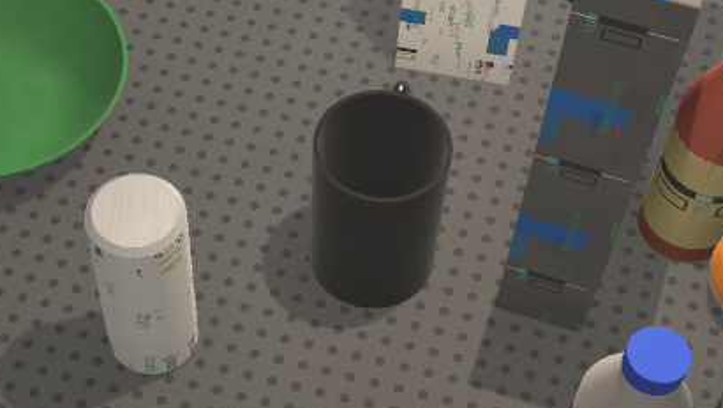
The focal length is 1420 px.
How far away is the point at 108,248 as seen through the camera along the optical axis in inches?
28.41

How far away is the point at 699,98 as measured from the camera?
801mm

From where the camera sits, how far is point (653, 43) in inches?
25.64

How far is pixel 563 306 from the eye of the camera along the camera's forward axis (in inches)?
33.14

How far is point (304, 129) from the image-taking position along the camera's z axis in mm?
937

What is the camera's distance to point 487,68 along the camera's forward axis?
3.134 feet
